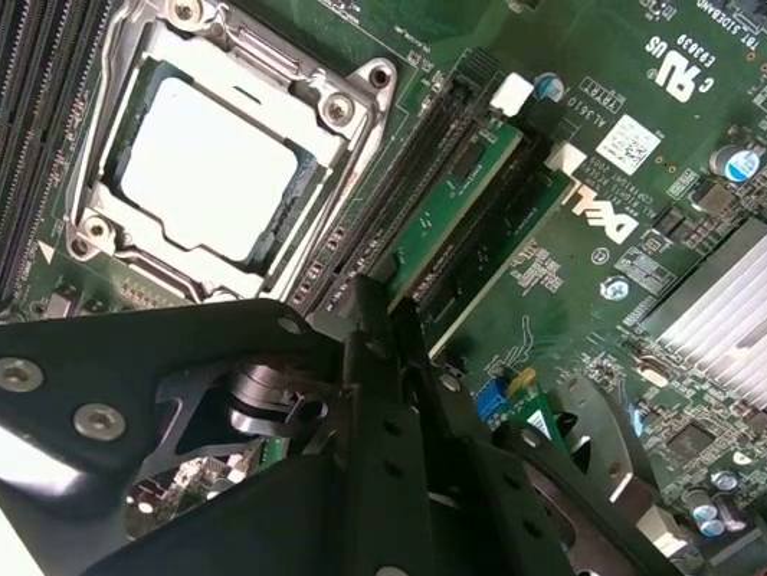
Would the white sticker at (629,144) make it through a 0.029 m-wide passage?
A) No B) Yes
B)
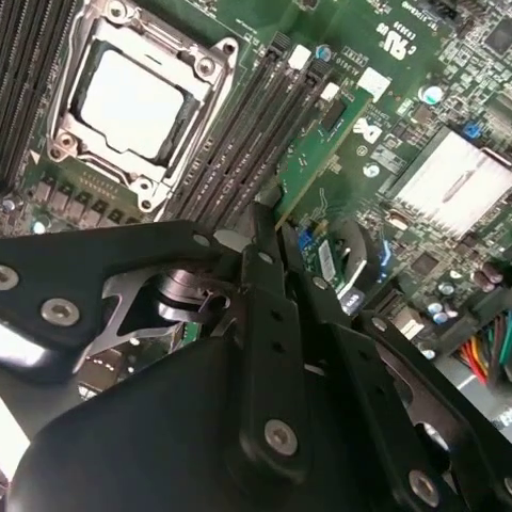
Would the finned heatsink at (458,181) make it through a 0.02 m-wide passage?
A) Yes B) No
B)
